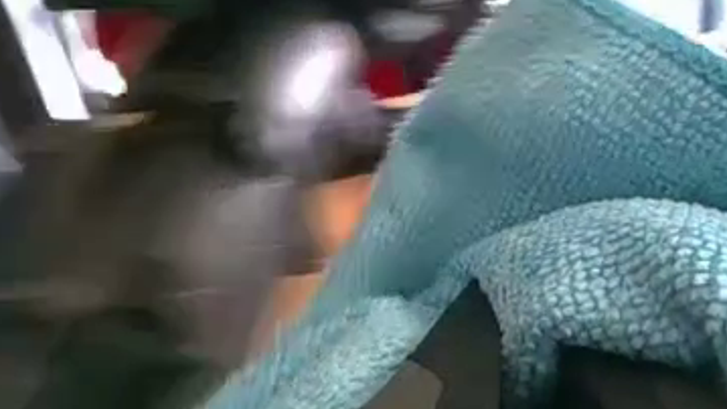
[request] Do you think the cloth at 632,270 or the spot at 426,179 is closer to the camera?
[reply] the cloth at 632,270
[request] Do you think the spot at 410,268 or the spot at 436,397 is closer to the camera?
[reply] the spot at 436,397
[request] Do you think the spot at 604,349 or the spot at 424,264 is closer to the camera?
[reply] the spot at 604,349
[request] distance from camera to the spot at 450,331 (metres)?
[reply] 0.082 meters
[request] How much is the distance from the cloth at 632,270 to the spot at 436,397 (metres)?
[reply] 0.026 meters
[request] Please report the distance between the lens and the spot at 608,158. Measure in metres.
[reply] 0.080 meters
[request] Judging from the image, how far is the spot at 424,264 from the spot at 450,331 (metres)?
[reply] 0.014 meters
